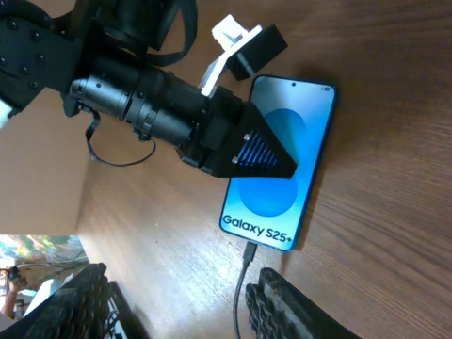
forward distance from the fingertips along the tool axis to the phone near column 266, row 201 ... 18.4 centimeters
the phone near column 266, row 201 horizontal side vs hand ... right
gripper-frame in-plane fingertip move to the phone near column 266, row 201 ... 7.9 centimeters to the right, 8.0 centimeters down
